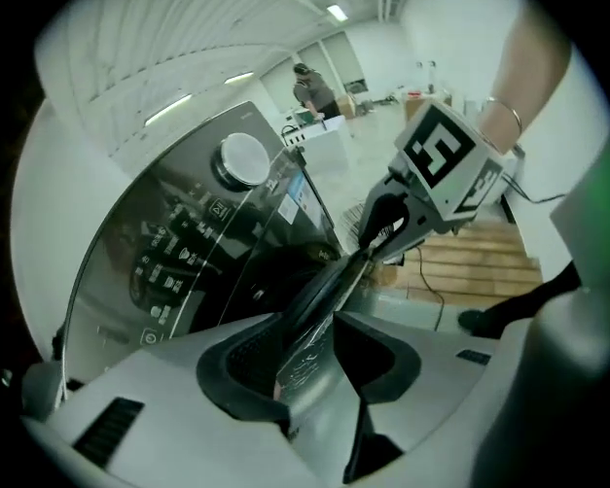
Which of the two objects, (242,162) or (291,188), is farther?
(291,188)

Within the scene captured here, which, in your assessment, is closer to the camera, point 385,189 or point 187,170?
point 187,170

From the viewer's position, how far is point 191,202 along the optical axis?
11.2cm

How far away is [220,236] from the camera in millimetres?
136

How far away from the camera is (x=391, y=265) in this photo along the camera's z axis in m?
0.812

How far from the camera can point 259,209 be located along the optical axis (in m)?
0.176

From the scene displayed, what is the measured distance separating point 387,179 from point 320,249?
0.601 ft

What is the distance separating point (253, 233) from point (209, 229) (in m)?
0.051

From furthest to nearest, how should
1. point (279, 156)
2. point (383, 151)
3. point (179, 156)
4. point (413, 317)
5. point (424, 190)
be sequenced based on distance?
point (383, 151) → point (413, 317) → point (279, 156) → point (424, 190) → point (179, 156)

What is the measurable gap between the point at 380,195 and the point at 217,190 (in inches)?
7.75

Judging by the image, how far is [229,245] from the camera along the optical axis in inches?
5.66

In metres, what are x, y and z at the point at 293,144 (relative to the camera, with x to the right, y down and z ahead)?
(-0.170, -1.430, 1.868)

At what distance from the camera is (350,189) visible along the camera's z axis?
5.820 feet

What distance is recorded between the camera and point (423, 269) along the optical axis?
0.735 metres

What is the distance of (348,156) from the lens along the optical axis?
1.939 metres

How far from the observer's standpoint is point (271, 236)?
19.3 centimetres

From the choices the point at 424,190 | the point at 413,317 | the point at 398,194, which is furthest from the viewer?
the point at 413,317

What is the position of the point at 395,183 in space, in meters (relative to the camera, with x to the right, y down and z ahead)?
(0.112, -0.075, 0.157)

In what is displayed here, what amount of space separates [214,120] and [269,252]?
0.173m

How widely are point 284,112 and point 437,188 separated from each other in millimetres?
5754

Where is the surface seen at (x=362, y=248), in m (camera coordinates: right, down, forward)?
(0.086, 0.007, 0.213)

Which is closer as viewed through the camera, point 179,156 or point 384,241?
point 179,156

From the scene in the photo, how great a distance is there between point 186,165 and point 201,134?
1.59 inches
